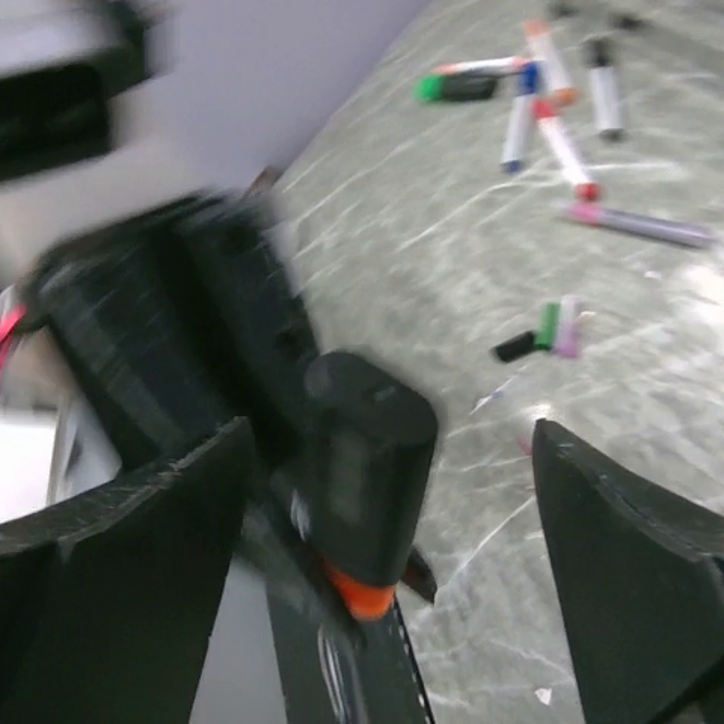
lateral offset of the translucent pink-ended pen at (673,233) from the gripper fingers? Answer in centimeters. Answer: right 16.2 cm
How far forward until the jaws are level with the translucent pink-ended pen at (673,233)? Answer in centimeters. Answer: about 20.7 cm
